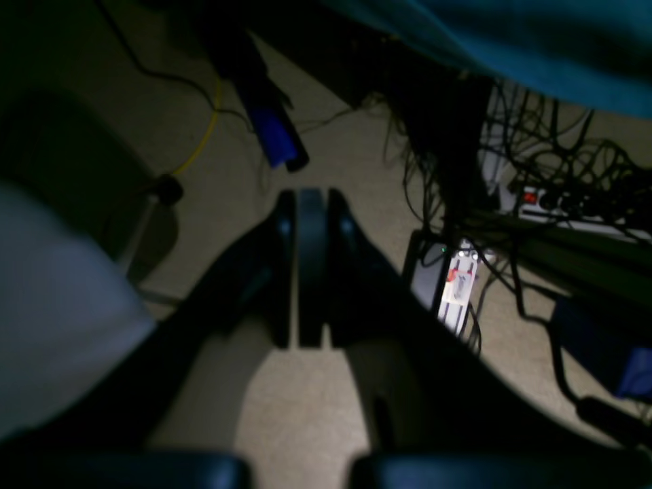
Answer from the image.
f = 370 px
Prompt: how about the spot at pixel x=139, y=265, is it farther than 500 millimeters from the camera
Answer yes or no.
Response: Yes.

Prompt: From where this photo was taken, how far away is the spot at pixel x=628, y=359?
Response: Approximately 244 millimeters.

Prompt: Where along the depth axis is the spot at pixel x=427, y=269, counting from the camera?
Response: Approximately 893 millimeters.

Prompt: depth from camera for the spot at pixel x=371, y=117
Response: Approximately 905 millimeters.

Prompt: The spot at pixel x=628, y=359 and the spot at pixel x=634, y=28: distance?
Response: Approximately 198 millimeters.

